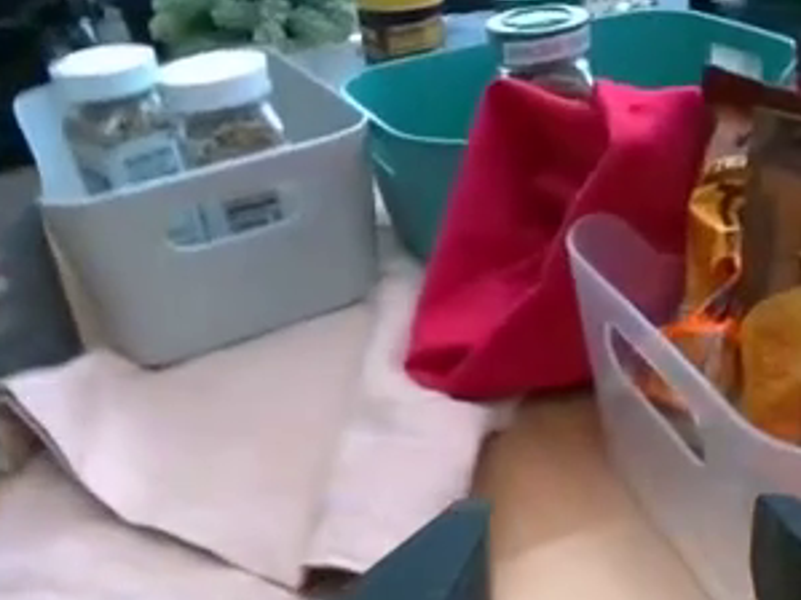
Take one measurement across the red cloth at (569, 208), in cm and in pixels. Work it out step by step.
True size ~ 11.2 cm
Edge pixels: (516, 395), (605, 83)
Size in pixels = sqrt((605 - 516)**2 + (395 - 83)**2) = 324 px
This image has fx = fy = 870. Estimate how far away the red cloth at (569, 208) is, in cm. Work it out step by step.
Depth = focal length * true size / size in pixels = 870 * 11.2 / 324 = 30.1 cm
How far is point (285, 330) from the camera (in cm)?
40.4
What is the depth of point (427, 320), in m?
0.334
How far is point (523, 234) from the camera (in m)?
0.352
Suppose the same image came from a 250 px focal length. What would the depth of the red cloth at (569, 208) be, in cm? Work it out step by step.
Depth = focal length * true size / size in pixels = 250 * 11.2 / 324 = 8.6 cm
